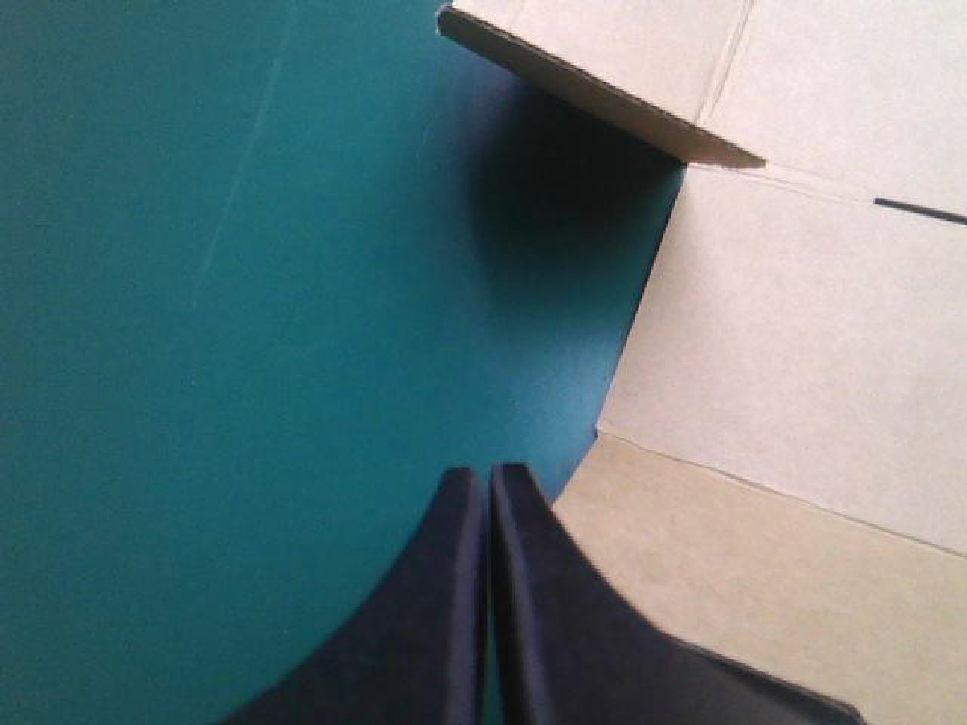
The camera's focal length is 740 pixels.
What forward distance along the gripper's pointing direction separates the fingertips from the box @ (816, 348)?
Looks like 10.0 centimeters.

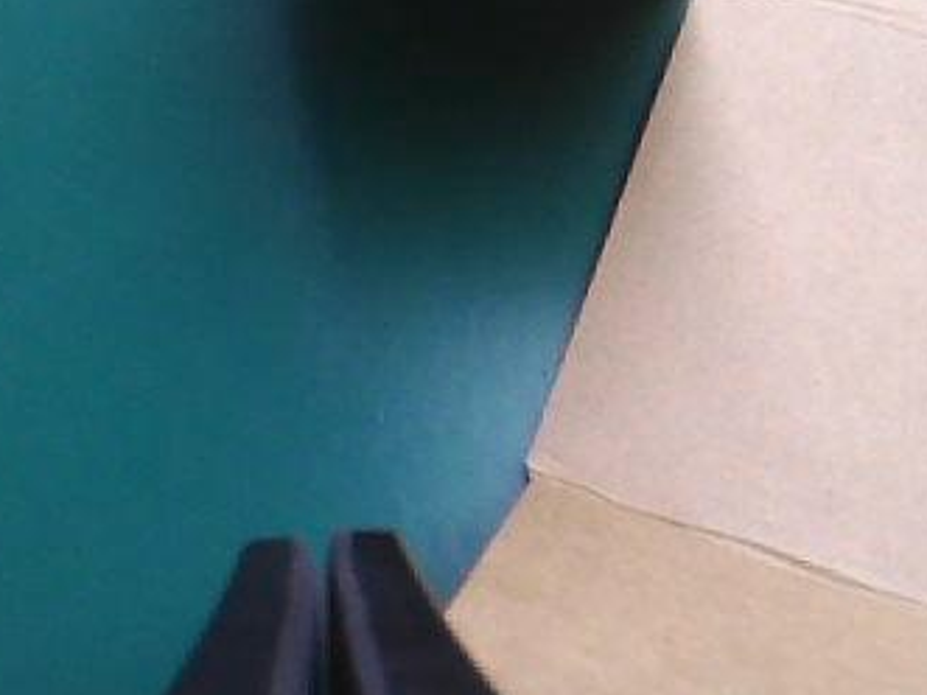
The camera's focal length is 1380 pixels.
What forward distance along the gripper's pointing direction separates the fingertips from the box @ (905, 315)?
Looks like 10.1 centimeters.

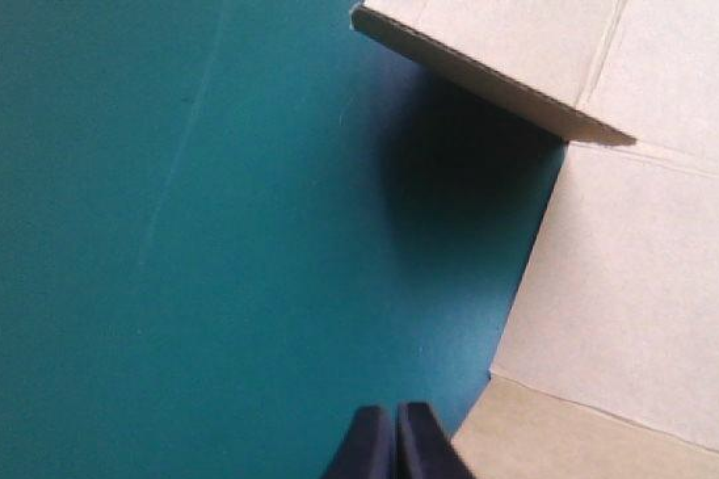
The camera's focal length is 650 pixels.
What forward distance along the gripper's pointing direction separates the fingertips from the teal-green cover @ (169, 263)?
Looks like 14.4 centimeters.

